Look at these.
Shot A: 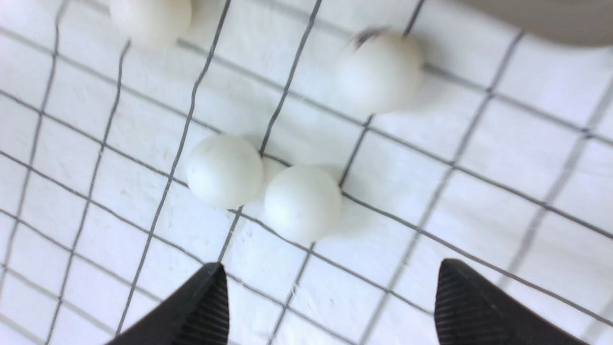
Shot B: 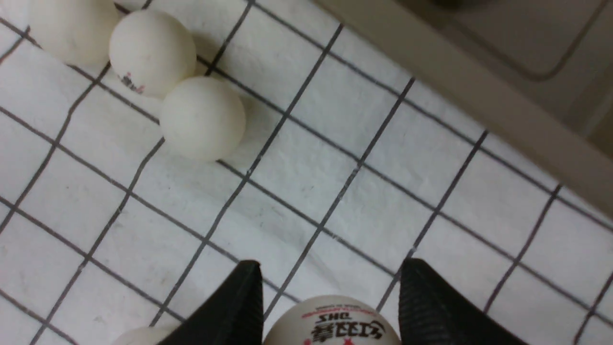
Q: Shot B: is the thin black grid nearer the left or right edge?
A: left
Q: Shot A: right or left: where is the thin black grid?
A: right
